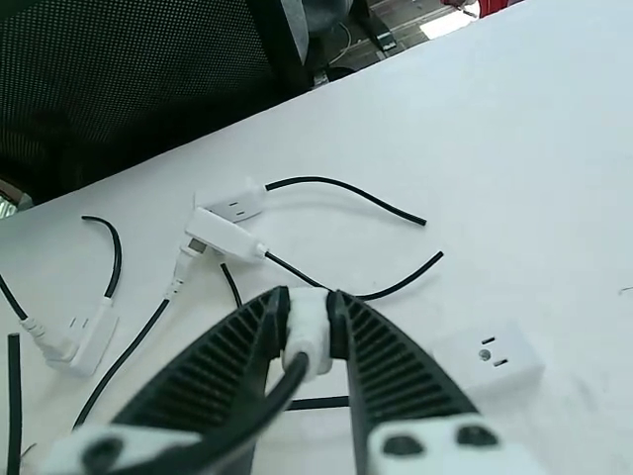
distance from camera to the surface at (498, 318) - 0.25 m
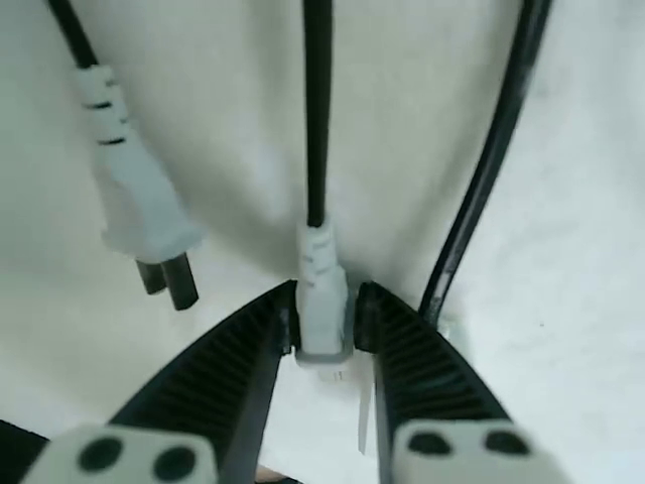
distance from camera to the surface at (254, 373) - 0.10 m
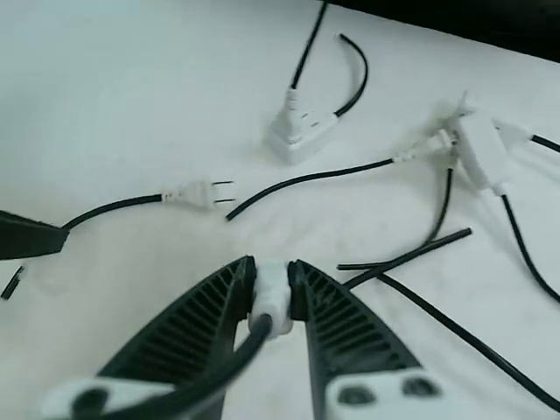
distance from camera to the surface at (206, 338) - 0.09 m
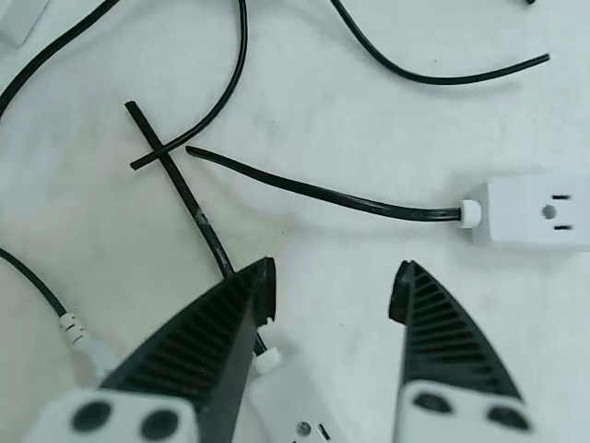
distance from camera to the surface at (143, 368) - 0.09 m
